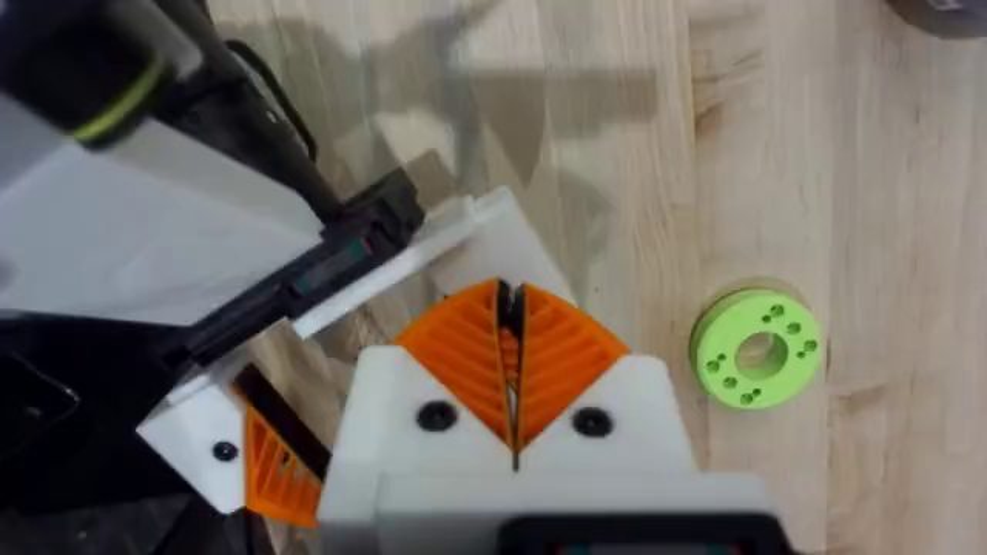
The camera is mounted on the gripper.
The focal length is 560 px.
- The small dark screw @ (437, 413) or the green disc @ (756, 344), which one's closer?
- The small dark screw
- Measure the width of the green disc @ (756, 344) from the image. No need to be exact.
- Approx. 0.09 m
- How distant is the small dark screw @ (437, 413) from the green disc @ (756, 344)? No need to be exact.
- Approx. 0.35 m
